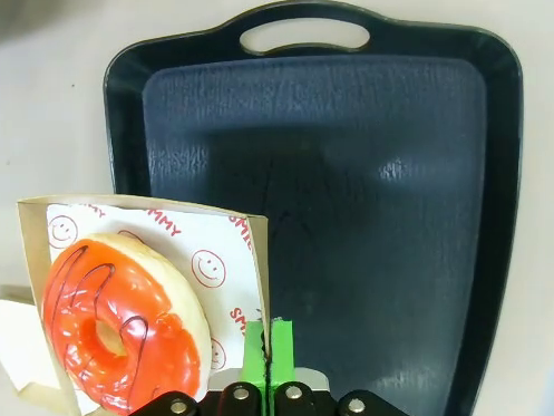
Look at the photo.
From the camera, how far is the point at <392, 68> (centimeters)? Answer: 25.7 cm
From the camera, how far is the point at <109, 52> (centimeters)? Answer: 28.9 cm
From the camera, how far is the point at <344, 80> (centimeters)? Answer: 26.4 cm
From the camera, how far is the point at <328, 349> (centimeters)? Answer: 31.6 cm
